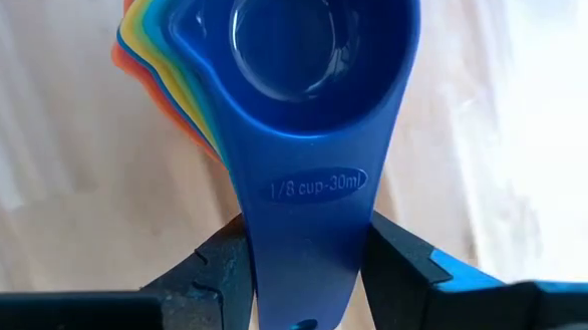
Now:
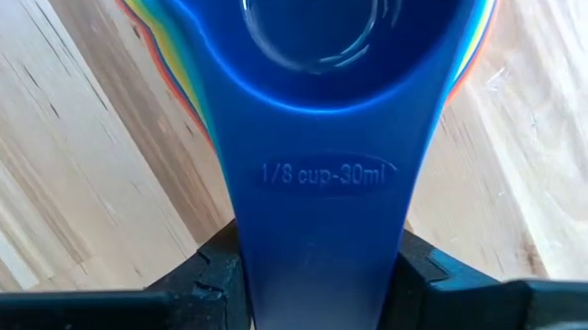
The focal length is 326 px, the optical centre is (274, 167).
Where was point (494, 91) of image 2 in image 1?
[461, 110]
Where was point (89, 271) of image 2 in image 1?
[90, 200]
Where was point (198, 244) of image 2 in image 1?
[212, 189]
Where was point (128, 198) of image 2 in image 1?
[156, 132]
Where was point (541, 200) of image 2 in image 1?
[479, 197]
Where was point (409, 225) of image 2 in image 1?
[391, 201]
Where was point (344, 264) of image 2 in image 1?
moved
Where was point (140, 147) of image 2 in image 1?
hidden
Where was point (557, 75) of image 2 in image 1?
[498, 109]
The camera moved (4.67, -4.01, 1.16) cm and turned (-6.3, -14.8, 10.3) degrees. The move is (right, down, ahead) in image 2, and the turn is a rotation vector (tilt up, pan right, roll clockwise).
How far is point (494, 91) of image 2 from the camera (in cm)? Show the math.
In image 1: (461, 110)
Lens distortion: small
Corrected for the turn = (461, 110) rotated by (6.3, 14.8, -10.3) degrees = (584, 5)
Parallax in x = 584 - 494 = 90 px
Pixels from centre = 584 - 274 = 310 px
Depth = (focal length * move right - pixels from centre * move ahead) / parallax = (326 * 4.67 - 310 * 1.16) / 90 = (1522.42 - 359.6) / 90 = 1162.82 / 90 = 12.9 cm
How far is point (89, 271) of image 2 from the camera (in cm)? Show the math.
In image 1: (90, 200)
Lens distortion: small
Corrected for the turn = (90, 200) rotated by (6.3, 14.8, -10.3) degrees = (194, 184)
Parallax in x = 194 - 89 = 105 px
Pixels from centre = 194 - 274 = -80 px
Depth = (focal length * move right - pixels from centre * move ahead) / parallax = (326 * 4.67 - (-80) * 1.16) / 105 = (1522.42 - (-92.8)) / 105 = 1615.22 / 105 = 15.4 cm
